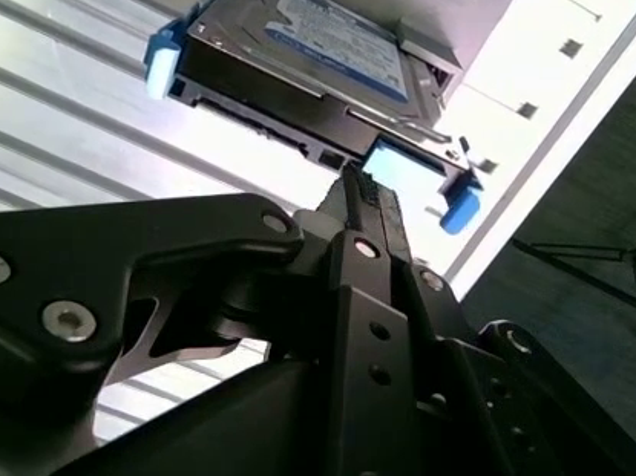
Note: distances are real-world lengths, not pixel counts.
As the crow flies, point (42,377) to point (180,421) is 0.6 inches.
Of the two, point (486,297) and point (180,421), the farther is point (486,297).
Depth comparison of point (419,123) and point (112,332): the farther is point (419,123).
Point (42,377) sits 2.7 inches from the camera.
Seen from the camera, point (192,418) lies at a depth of 2.9 inches.
